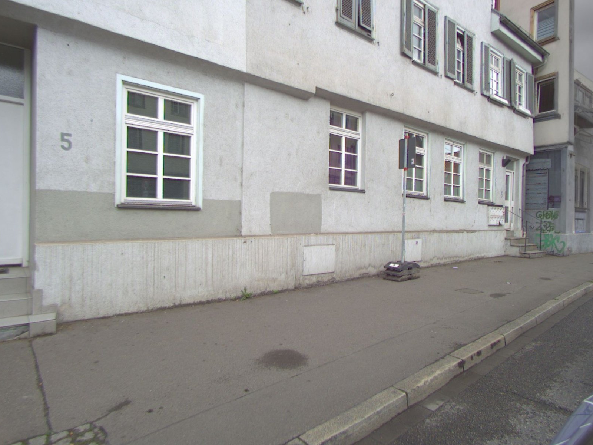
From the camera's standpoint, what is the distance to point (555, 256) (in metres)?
12.2

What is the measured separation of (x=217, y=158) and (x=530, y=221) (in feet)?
43.9

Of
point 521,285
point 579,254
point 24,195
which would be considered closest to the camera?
point 24,195

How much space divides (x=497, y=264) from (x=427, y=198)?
276 cm

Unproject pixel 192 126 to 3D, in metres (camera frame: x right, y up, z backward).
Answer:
(-1.57, 1.40, -5.57)

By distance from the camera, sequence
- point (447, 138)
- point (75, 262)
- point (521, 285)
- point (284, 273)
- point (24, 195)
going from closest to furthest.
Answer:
point (75, 262)
point (24, 195)
point (284, 273)
point (521, 285)
point (447, 138)

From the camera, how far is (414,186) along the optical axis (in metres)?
9.35

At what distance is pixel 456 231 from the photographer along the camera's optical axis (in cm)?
1034

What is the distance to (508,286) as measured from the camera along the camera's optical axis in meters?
7.19

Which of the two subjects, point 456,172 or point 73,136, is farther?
point 456,172

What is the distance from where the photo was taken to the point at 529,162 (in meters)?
14.2

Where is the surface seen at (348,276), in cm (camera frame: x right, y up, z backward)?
(105, -105, -748)

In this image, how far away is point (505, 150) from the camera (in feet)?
41.1

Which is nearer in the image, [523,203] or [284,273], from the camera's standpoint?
[284,273]

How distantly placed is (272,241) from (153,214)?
196cm

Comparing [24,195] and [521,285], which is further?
[521,285]

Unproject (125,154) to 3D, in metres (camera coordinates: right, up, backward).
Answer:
(-2.32, 0.88, -5.01)

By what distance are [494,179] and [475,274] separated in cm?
518

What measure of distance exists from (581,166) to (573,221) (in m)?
2.19

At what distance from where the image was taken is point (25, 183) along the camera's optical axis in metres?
4.86

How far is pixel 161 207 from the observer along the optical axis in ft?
17.2

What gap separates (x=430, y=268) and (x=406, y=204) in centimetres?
165

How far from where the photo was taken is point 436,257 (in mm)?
9668
